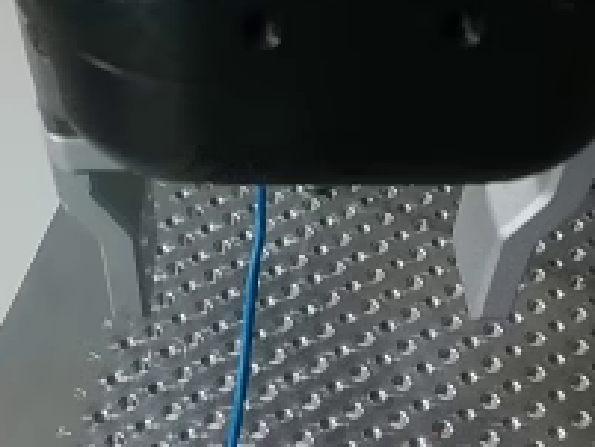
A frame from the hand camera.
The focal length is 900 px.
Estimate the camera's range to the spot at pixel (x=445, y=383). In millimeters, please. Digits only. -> 422
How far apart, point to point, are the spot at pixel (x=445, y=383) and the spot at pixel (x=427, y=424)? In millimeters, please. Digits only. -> 24
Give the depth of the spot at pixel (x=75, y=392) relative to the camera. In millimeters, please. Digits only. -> 403
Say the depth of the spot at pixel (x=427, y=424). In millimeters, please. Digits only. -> 407
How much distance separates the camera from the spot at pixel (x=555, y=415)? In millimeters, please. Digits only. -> 415
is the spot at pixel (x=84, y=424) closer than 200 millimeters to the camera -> No.
